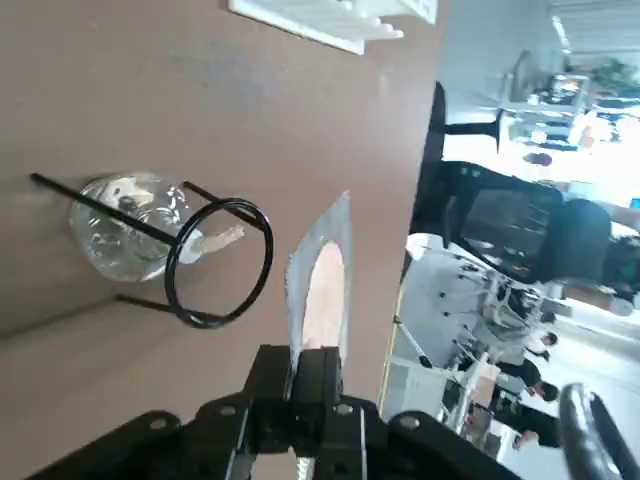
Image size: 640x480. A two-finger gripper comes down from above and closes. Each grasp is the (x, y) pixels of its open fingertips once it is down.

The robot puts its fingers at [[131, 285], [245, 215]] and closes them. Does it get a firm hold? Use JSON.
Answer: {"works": true}

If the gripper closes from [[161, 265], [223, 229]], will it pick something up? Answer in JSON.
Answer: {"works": false, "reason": "too_narrow"}

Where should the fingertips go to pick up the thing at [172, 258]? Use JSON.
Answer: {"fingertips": [[162, 317], [220, 186]]}

